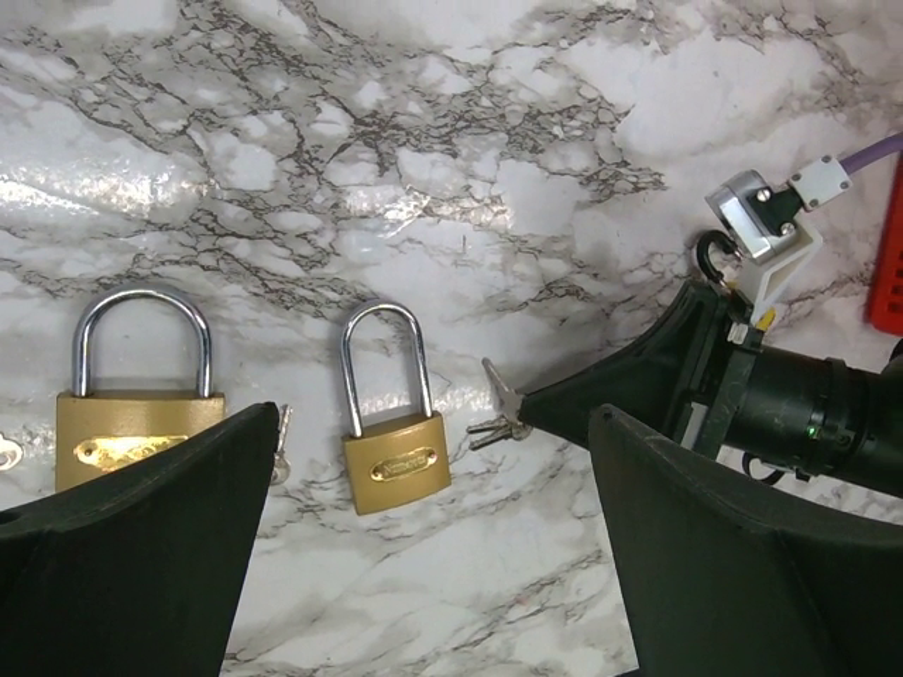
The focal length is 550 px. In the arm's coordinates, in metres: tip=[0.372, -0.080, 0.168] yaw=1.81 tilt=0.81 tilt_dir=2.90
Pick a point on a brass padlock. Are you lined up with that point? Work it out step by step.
Brass padlock: at (107, 429)
Where the gripper would land if it went straight down: (315, 334)
Error right in the image ≈ -0.093 m
Error up in the image ≈ -0.033 m
Image right, in the arm's axes = (cos(yaw), sin(yaw)) = (cos(1.81), sin(1.81)) = (-0.237, 0.972)
Image up, in the arm's axes = (-sin(yaw), cos(yaw)) = (-0.972, -0.237)
Move = error right × image right + error up × image up = -0.093 × (-0.237, 0.972) + (-0.033) × (-0.972, -0.237) = (0.054, -0.083) m
New position = tip + move = (0.372, -0.080) + (0.054, -0.083) = (0.426, -0.163) m
Distance to move = √(0.054² + (-0.083)²) = 0.099 m
Lined up (within 0.02 m)? 0.099 ≥ 0.02, so no
